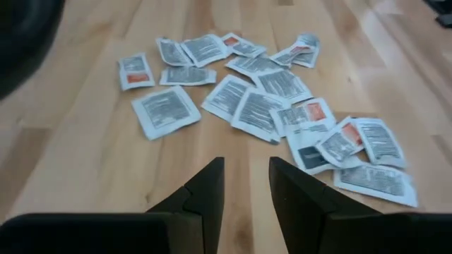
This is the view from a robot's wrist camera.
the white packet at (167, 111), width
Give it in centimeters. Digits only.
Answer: 5.3
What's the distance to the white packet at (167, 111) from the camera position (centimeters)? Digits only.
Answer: 22.0
